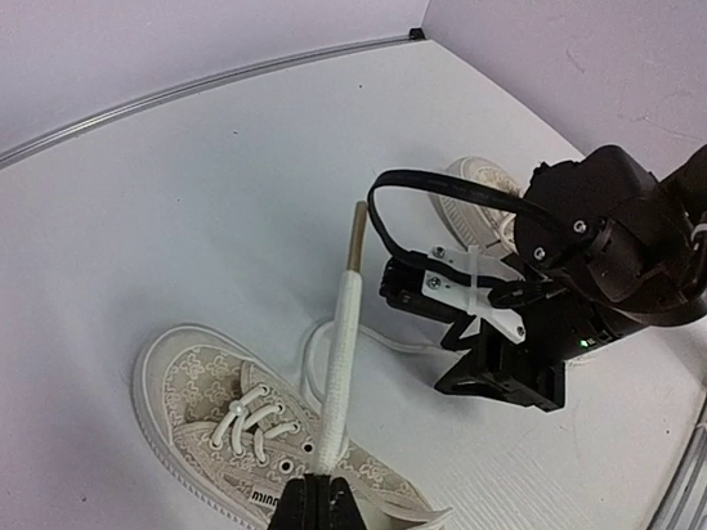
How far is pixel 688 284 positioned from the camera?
0.570ft

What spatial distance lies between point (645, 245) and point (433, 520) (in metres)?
0.177

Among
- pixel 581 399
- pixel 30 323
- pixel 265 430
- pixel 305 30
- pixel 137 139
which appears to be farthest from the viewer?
pixel 305 30

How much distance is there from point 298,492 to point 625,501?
1.300ft

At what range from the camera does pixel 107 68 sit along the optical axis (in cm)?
44.1

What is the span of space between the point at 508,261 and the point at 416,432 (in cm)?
14.7

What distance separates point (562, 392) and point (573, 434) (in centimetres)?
11.5

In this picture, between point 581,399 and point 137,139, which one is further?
point 137,139

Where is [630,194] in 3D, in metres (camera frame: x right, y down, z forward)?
(0.117, -0.029, 0.159)

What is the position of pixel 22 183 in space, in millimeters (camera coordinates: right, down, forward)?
(-352, -90, 370)

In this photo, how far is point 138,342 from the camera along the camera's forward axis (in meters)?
0.312

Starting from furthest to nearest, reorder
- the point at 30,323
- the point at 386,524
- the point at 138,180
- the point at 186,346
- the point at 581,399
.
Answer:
the point at 138,180, the point at 581,399, the point at 30,323, the point at 186,346, the point at 386,524

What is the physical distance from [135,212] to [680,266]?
0.424 metres

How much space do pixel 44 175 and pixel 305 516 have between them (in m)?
0.468

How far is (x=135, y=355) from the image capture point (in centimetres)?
30.5

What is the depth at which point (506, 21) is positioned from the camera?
0.644 m

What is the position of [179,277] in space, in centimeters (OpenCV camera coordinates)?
(-14.8, 1.0, 35.4)

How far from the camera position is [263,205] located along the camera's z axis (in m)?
0.419

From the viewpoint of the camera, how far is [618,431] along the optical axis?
0.358m

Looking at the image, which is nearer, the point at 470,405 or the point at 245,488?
the point at 245,488

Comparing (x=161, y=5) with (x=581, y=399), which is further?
(x=161, y=5)

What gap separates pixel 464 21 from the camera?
0.706 m

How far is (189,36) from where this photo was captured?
488 mm
